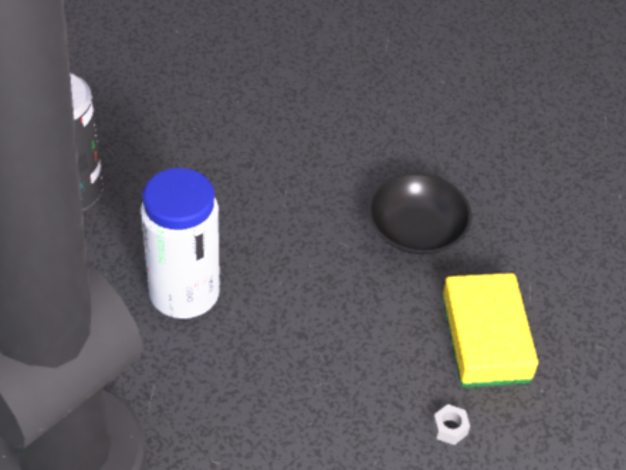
Relative to point (75, 409), how far back does the bowl at (419, 213) sit? Answer: 0.292 m
Find the depth of the jar at (180, 242). Answer: 0.922 m
Tell me if the sponge at (489, 330) is beyond 0.66 m from the camera. True or false? Answer: true
Straight-line distance, the jar at (180, 242) to the sponge at (489, 330)? Answer: 0.266 m
Distance to point (136, 242) exceeds distance to point (176, 236) by how much? Answer: 0.140 m
Which lies at the greater depth: point (20, 406) or point (179, 276)? Answer: point (179, 276)
Estimate the camera's range to point (185, 307). Answer: 0.990 m
how far away is point (223, 168) from the camera in this shot Answer: 1.119 m
